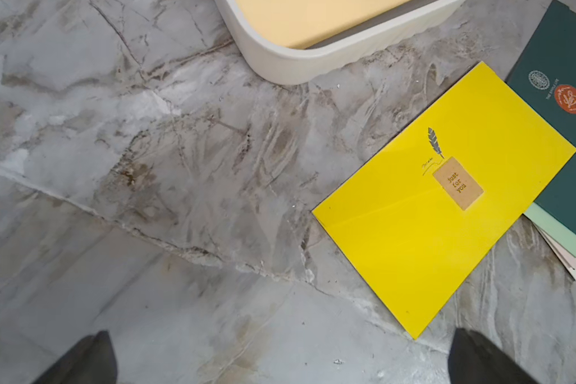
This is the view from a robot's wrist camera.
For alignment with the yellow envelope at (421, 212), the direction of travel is right.
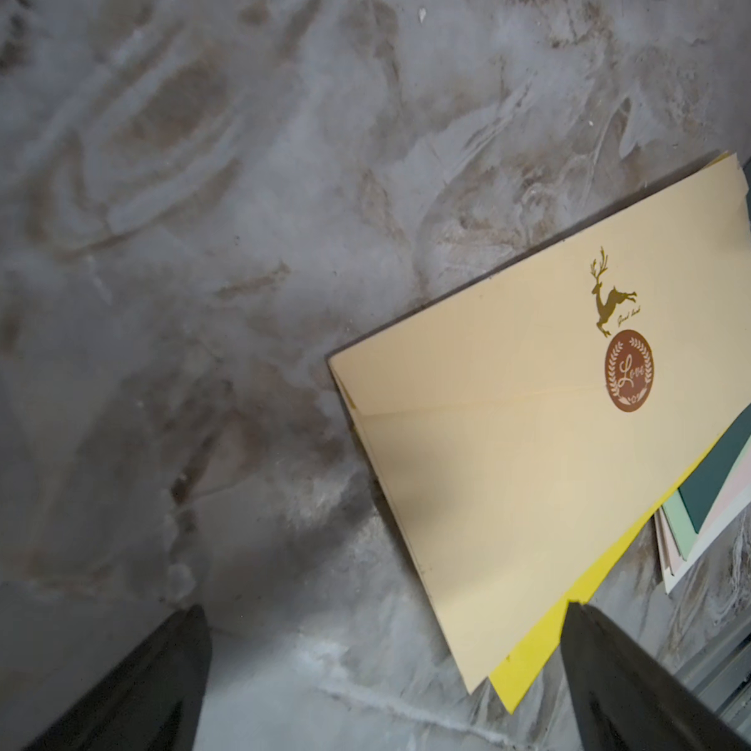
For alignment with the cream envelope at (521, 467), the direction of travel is right.
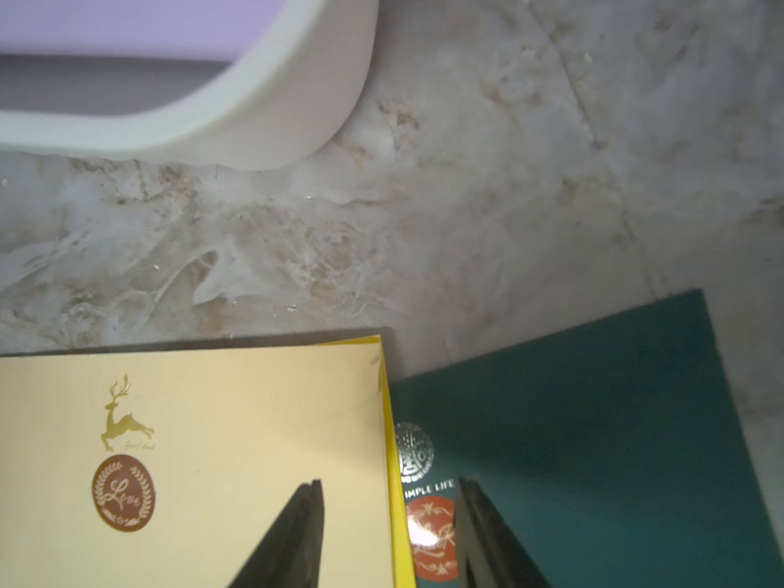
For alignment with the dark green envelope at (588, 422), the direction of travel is right.
